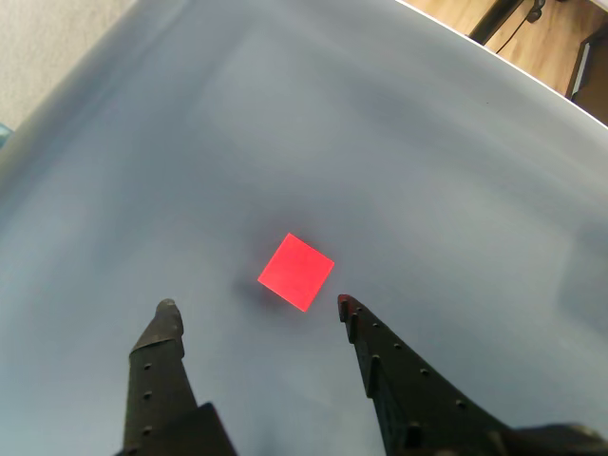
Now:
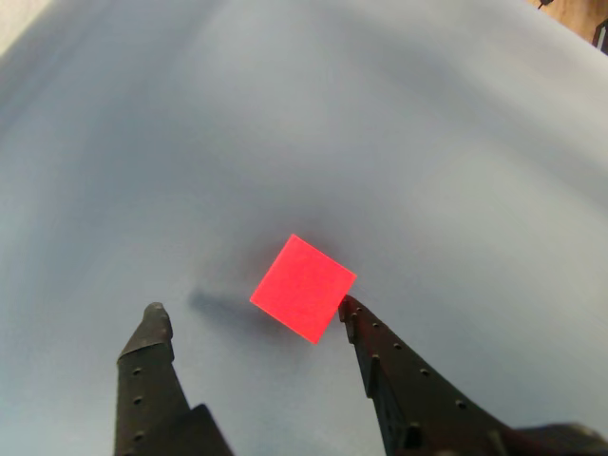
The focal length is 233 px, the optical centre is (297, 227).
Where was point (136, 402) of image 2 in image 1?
on the gripper
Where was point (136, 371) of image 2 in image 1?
on the gripper
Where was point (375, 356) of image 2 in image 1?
on the gripper
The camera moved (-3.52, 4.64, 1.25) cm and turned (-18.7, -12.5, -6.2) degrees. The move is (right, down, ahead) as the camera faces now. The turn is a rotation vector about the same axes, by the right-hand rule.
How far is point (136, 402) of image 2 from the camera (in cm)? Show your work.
In image 1: it moves with the camera, so can't triangulate
Depth by eye ≈ 6.6 cm
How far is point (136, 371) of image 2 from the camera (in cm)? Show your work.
In image 1: it moves with the camera, so can't triangulate
Depth by eye ≈ 7.6 cm
